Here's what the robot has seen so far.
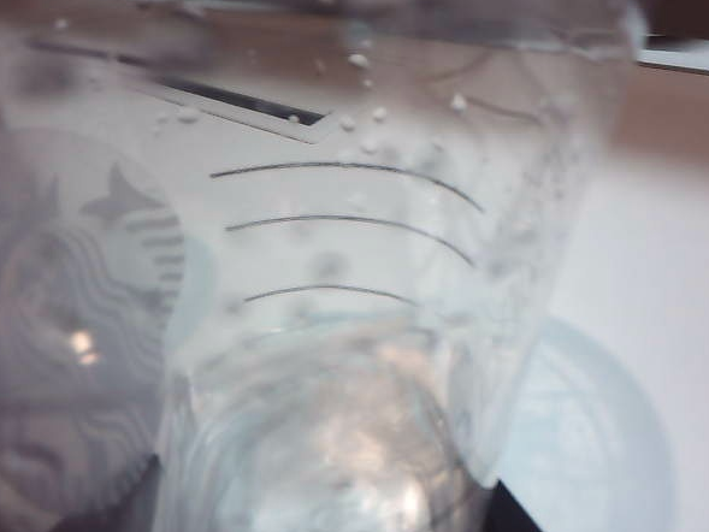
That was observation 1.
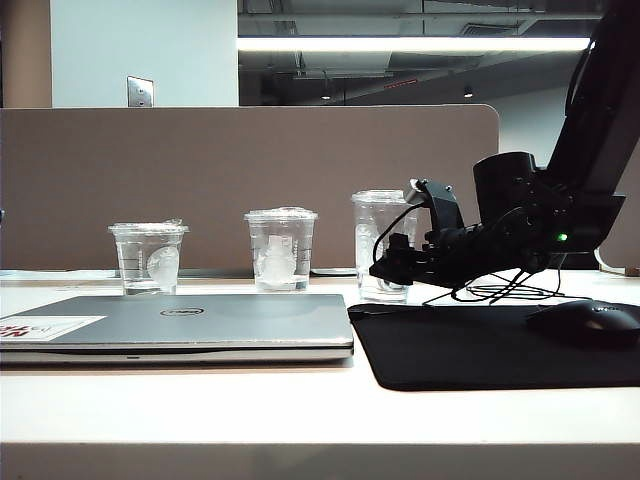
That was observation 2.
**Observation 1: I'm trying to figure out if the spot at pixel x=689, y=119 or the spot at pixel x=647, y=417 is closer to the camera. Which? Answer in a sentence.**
It's the spot at pixel x=647, y=417.

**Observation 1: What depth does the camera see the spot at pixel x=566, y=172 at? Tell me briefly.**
24.5cm, roughly.

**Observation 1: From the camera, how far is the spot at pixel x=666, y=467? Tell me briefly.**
Estimated at 13.7cm.

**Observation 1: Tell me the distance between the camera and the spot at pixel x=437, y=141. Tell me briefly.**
Estimated at 28.9cm.

